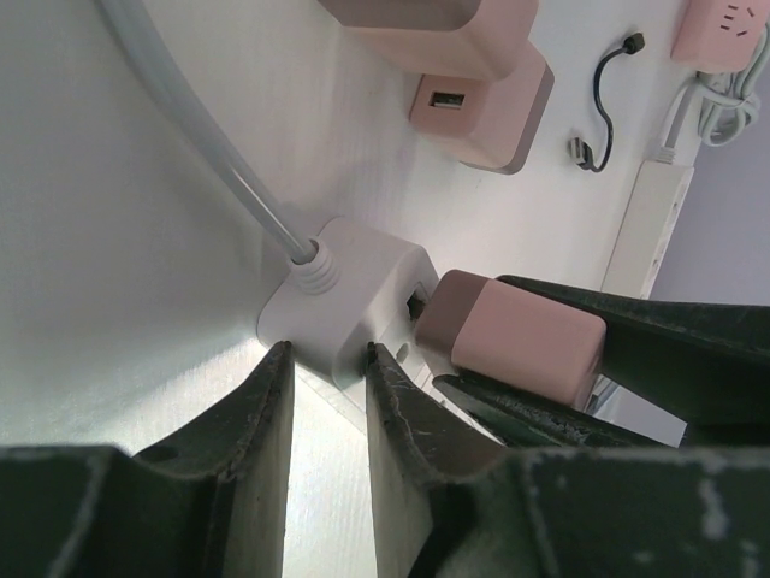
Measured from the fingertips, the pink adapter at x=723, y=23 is 392 millimeters away.
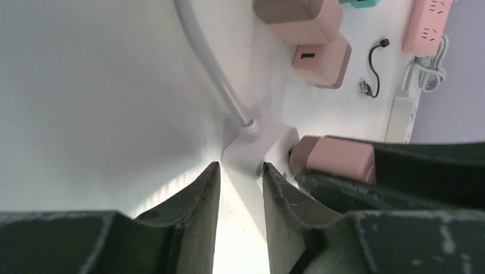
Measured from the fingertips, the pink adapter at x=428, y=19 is 422 millimeters away.
